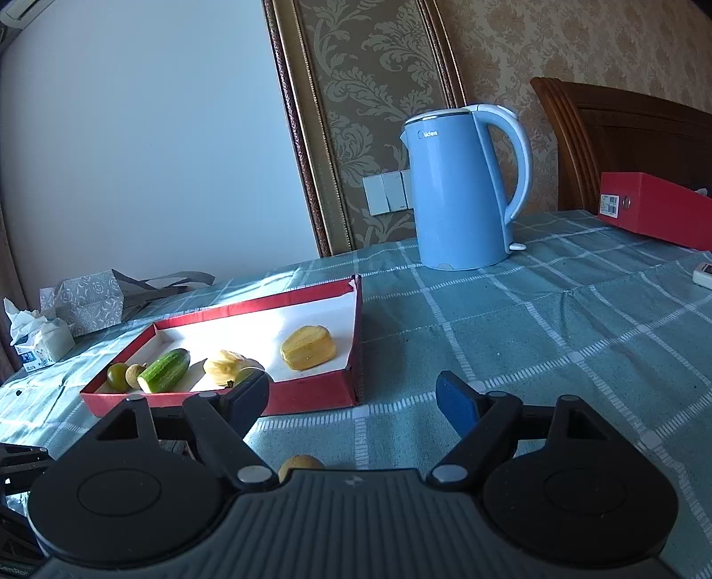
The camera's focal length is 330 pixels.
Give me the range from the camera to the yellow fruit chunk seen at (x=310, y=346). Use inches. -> about 11.8 inches
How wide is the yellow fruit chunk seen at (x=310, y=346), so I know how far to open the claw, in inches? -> about 1.9 inches
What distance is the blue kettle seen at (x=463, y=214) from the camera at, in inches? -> about 17.3 inches
